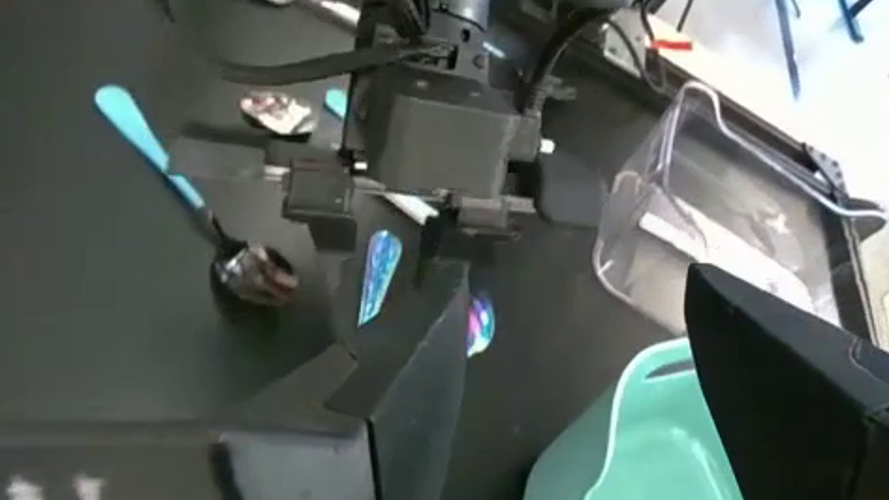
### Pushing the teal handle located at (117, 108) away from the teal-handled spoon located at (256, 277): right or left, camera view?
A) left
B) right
A

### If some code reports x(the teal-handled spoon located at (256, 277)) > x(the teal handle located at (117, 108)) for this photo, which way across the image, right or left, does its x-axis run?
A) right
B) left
A

